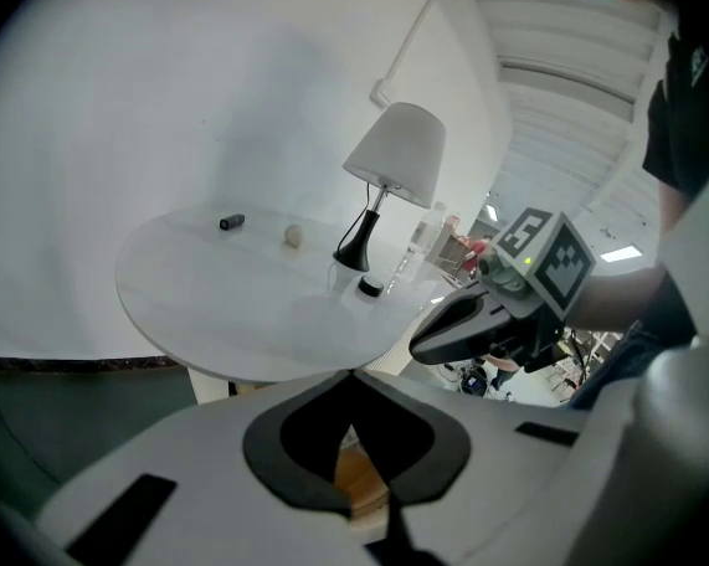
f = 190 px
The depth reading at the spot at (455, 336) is 15.8cm.
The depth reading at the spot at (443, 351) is 16.2cm.
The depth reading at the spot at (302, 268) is 33.4cm.
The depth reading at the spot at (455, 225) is 148.1cm.
